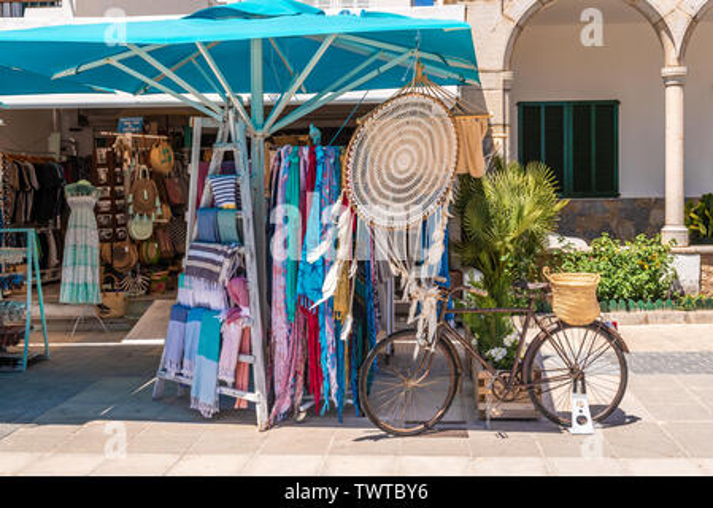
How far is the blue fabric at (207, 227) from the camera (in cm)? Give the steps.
Edges: (207, 207), (207, 242)
Physical size ≈ 28.3 cm
Size in pixels = 242 − 207 = 35 px
Focal length ≈ 770 px
Distance from the camera = focal length × physical size ÷ size in pixels = 770 × 28.3 ÷ 35 = 622.6 cm
